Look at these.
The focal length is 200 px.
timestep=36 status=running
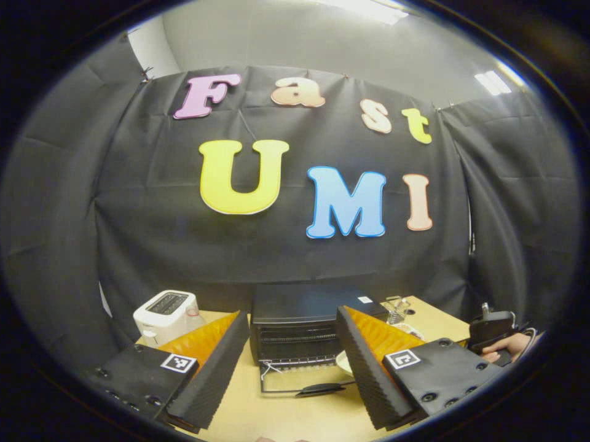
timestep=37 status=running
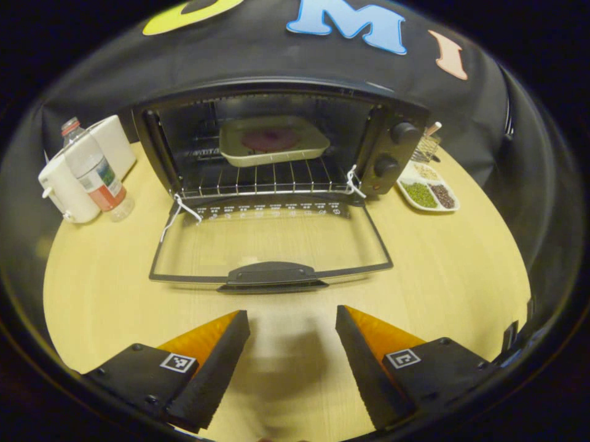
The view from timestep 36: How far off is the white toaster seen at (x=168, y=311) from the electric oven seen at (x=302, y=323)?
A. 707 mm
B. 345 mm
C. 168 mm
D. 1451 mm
B. 345 mm
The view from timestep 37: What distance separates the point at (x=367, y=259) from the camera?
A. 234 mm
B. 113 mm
A. 234 mm
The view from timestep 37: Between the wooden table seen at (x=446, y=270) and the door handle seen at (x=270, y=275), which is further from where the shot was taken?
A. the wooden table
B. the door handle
A. the wooden table
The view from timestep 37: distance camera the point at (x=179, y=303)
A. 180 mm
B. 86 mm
A. 180 mm
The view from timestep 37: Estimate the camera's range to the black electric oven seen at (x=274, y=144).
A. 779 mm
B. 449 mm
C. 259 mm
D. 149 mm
C. 259 mm
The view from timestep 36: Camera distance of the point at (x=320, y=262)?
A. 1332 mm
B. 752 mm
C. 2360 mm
B. 752 mm
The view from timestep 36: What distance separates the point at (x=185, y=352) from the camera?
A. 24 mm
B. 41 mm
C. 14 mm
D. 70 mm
D. 70 mm
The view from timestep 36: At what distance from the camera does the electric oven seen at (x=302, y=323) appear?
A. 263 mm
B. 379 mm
B. 379 mm
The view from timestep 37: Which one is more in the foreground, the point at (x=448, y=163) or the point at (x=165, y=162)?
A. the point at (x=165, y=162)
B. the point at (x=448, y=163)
A. the point at (x=165, y=162)
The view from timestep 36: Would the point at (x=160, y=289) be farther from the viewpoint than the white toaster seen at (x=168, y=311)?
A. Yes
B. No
A. Yes
